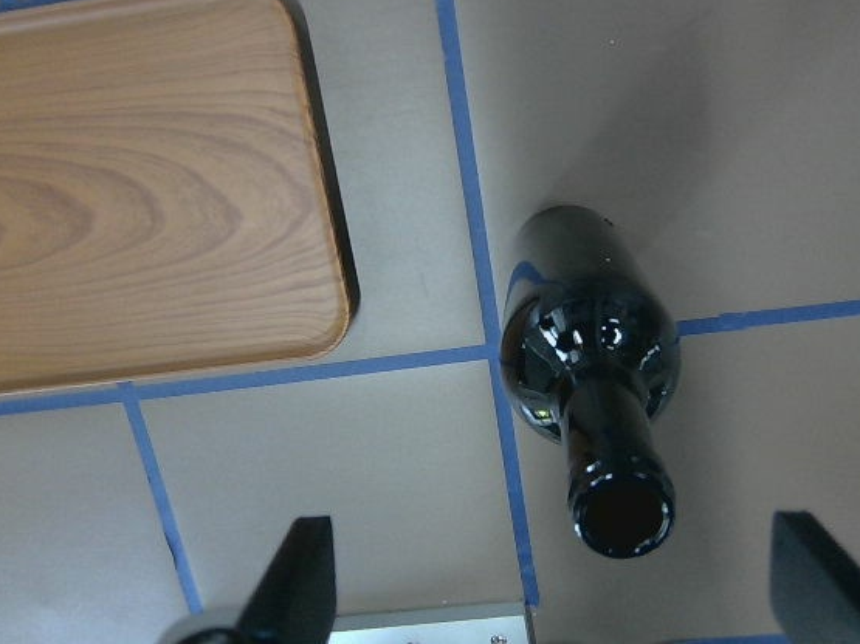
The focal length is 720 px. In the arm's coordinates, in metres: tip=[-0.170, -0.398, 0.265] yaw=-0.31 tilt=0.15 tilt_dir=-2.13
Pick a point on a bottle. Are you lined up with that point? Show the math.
Bottle: at (589, 341)
Where the gripper would land: (538, 349)
Offset right in the image ~ 0.018 m
Offset up in the image ~ 0.005 m
Image right, in the arm's axes = (cos(yaw), sin(yaw)) = (cos(-0.31), sin(-0.31)) = (0.952, -0.305)
Image up, in the arm's axes = (-sin(yaw), cos(yaw)) = (0.305, 0.952)
Move = offset right * image right + offset up * image up = 0.018 * (0.952, -0.305) + 0.005 * (0.305, 0.952) = (0.019, -0.001) m
New position = tip + move = (-0.170, -0.398) + (0.019, -0.001) = (-0.151, -0.399) m
Length of the move = sqrt(0.019**2 + (-0.001)**2) = 0.019 m
Lined up (within 0.02 m)? 0.019 < 0.02, so yes
